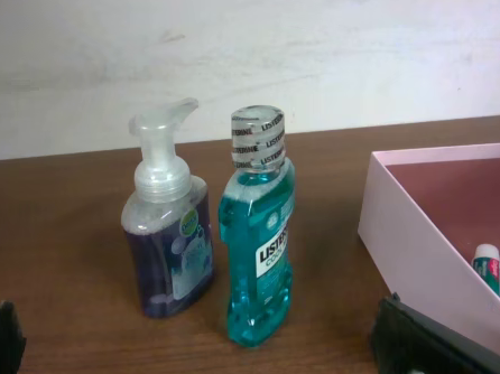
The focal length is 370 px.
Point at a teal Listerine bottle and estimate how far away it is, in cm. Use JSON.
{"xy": [259, 195], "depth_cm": 21.2}
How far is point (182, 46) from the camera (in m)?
0.552
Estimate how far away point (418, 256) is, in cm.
25.5
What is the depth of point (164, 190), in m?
0.256
